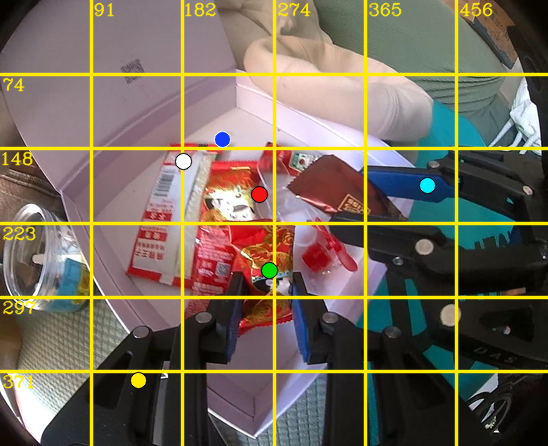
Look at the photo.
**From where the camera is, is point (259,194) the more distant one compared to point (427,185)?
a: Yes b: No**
a

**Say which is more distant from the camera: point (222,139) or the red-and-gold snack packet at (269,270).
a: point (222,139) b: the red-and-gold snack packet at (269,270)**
a

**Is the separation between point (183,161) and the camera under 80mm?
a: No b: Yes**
a

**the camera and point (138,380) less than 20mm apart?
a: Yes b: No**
b

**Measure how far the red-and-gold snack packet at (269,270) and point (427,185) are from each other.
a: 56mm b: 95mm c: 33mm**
b

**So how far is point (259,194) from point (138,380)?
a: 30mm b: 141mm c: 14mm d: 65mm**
b

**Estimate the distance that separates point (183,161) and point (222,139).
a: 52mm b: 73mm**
a

